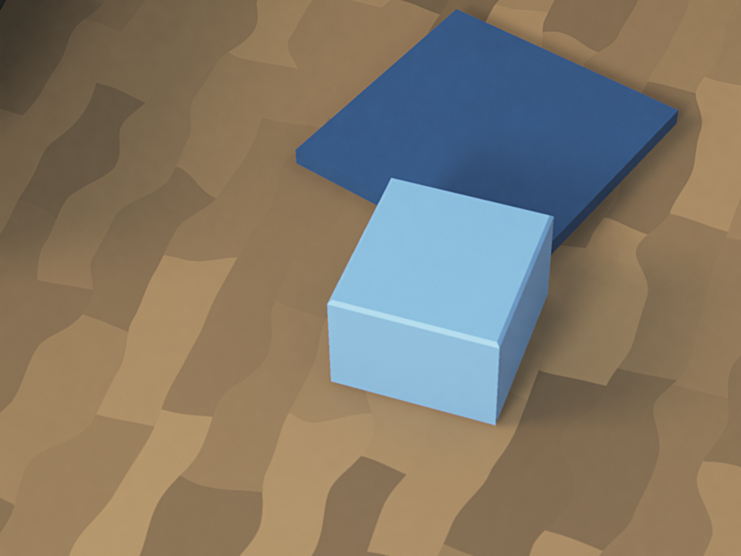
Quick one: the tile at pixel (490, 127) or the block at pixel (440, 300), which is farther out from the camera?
It's the tile.

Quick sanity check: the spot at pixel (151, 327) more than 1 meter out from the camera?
No

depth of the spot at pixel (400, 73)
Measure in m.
0.624 meters from the camera.

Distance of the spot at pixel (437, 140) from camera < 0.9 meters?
Yes

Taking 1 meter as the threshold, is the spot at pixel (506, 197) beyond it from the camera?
No

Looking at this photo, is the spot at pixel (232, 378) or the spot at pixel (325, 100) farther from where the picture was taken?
the spot at pixel (325, 100)

